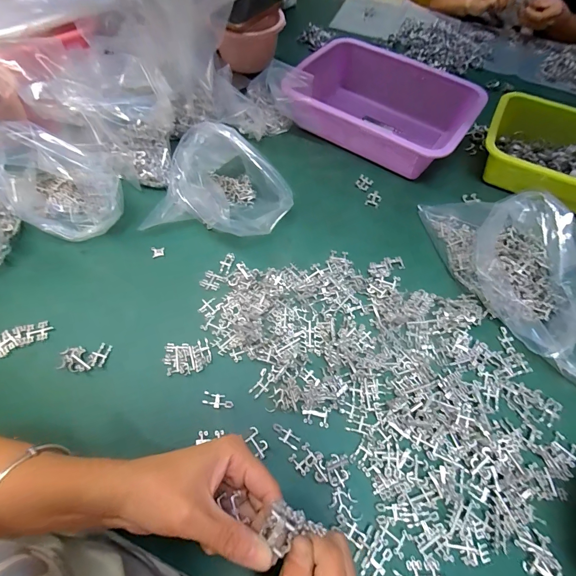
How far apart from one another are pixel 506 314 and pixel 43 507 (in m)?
0.49

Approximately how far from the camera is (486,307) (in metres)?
0.45

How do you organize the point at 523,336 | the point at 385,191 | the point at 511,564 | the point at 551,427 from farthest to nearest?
1. the point at 385,191
2. the point at 523,336
3. the point at 551,427
4. the point at 511,564

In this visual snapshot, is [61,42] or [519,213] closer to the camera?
[519,213]

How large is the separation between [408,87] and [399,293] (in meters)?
0.42

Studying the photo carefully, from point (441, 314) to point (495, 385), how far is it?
0.10 m

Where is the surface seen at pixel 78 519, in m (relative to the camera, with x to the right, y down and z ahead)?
(-0.142, 0.157, 0.231)

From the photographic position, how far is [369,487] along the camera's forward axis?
1.110 ft

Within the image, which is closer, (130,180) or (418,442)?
(418,442)

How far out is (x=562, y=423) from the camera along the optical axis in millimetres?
379

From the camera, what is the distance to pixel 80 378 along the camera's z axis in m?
0.39

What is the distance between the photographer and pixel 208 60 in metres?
0.54

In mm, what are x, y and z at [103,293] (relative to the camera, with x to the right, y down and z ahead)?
(-248, 8, 458)

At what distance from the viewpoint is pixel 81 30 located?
613 millimetres

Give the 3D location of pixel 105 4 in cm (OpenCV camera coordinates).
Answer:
(-33.3, -51.5, 62.0)

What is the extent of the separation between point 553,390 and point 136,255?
1.817ft

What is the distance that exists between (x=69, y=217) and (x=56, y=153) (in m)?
0.11

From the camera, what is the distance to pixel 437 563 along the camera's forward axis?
1.018 ft

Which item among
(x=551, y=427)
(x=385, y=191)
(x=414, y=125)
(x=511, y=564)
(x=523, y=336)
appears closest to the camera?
(x=511, y=564)

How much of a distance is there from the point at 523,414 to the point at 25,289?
632 millimetres

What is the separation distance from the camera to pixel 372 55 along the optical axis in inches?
24.24

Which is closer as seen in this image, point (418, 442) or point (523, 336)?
point (418, 442)

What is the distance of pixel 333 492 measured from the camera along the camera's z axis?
334mm
